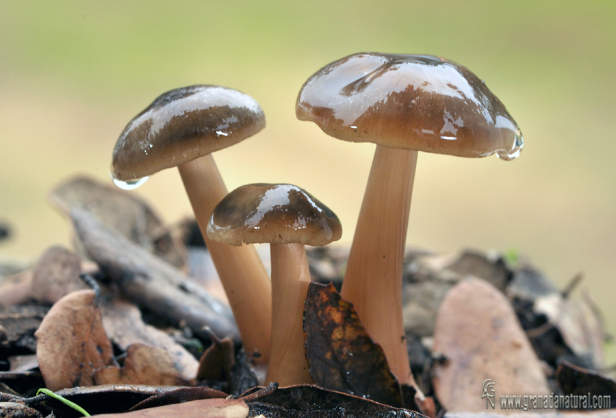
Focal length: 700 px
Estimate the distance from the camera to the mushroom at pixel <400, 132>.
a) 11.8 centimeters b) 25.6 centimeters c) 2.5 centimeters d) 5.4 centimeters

a)

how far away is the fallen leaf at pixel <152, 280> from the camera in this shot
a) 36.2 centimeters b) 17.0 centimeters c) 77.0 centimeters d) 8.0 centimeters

b)

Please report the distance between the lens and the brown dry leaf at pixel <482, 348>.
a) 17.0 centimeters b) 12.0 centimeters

a)

